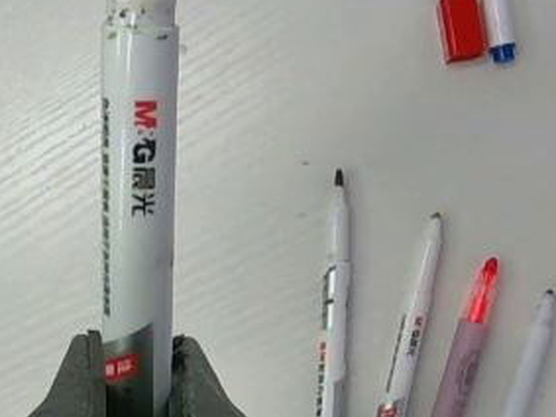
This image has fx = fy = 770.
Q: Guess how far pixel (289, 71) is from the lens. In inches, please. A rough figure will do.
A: Looks like 12 in.
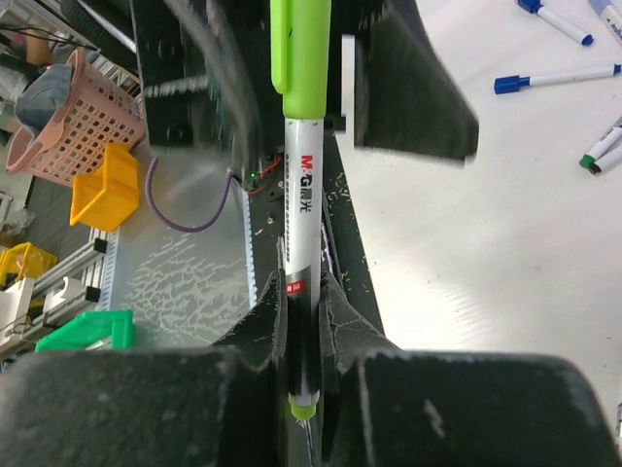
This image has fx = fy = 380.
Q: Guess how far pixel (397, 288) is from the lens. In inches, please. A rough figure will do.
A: Looks like 15 in.
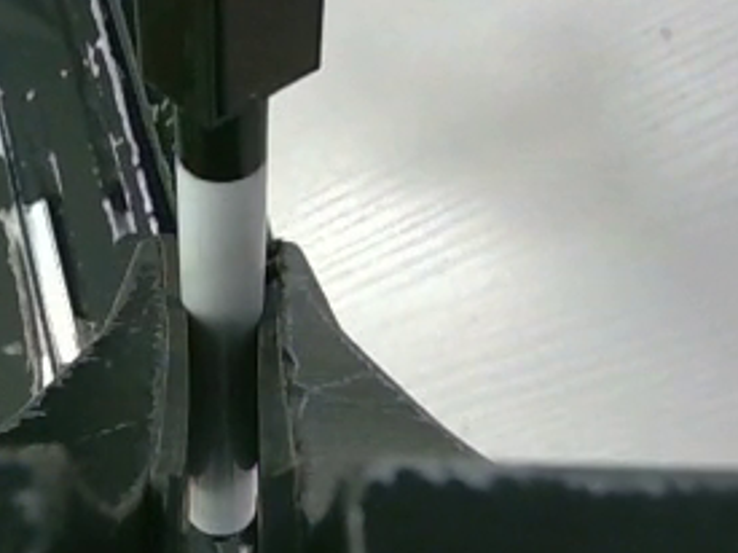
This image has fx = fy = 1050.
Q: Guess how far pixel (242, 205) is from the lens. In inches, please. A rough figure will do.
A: Looks like 4 in.
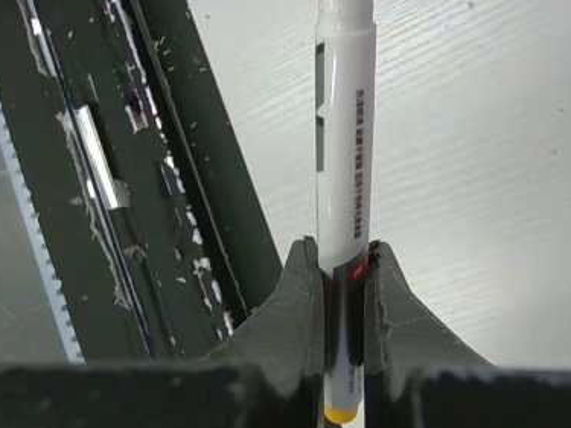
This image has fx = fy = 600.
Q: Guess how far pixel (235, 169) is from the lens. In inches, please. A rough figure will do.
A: Looks like 14 in.
